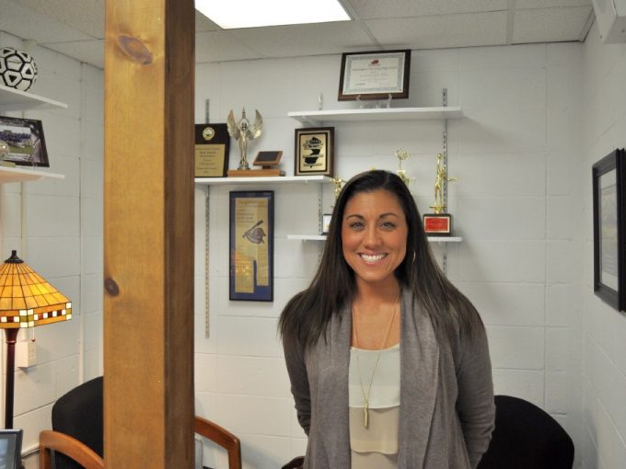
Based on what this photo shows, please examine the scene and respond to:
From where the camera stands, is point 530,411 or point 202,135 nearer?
point 530,411

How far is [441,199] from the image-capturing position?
321cm

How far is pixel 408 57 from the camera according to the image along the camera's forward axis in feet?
10.4

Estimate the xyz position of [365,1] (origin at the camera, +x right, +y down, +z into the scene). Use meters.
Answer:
(0.20, -0.88, 2.54)

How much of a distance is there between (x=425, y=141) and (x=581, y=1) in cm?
96

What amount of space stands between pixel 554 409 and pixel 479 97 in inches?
58.8

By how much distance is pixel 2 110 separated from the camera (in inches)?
109

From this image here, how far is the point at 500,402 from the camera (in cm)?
272

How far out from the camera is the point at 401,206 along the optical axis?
183 cm

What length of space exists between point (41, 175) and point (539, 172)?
218 centimetres

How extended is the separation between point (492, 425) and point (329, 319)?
533 mm

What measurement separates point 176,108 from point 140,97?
0.19ft

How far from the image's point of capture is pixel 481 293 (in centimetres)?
320

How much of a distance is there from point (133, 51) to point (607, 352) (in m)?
2.02

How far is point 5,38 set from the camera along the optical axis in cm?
291

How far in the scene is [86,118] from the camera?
345 centimetres

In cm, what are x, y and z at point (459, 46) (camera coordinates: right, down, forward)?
(69, -89, 320)

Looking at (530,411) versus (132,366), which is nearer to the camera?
(132,366)

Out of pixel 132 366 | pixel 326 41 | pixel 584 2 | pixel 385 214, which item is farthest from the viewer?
pixel 326 41

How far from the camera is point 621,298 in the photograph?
2.06 meters

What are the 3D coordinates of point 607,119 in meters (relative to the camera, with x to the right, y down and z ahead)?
(1.04, -0.41, 2.42)

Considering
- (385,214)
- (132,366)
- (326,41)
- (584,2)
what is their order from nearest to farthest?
(132,366) → (385,214) → (584,2) → (326,41)
